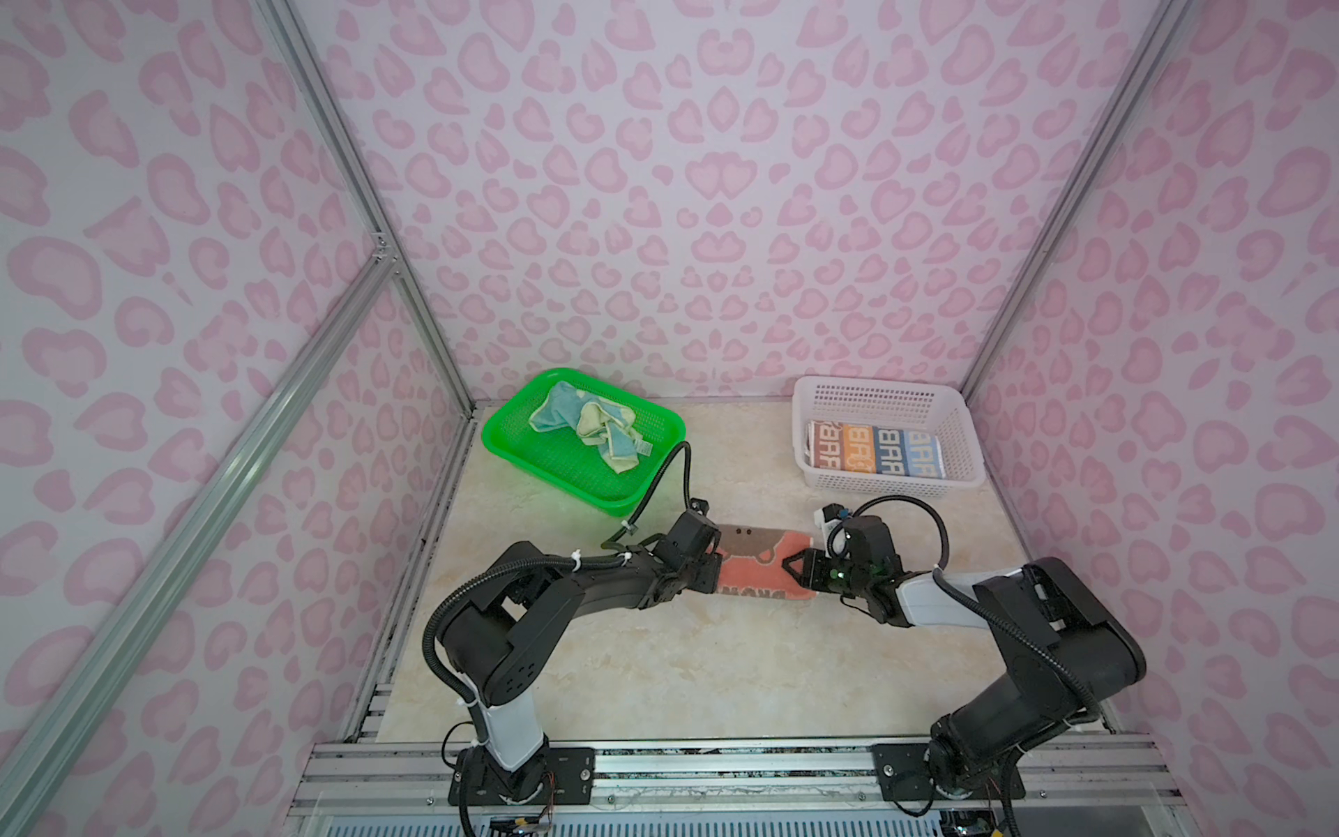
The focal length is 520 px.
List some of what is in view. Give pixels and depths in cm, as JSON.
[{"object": "green plastic basket", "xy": [595, 436], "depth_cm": 111.8}, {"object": "orange blue patterned towel", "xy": [845, 447], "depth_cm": 109.4}, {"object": "aluminium base rail", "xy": [784, 791], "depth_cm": 73.8}, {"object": "white plastic basket", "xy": [888, 436], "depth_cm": 110.1}]
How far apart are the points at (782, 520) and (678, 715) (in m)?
0.403
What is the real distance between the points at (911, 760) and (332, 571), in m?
0.927
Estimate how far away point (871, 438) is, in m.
1.101
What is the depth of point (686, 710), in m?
0.810
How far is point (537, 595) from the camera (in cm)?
53.1
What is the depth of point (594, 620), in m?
0.900
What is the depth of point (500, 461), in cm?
102.5
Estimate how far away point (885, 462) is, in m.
1.068
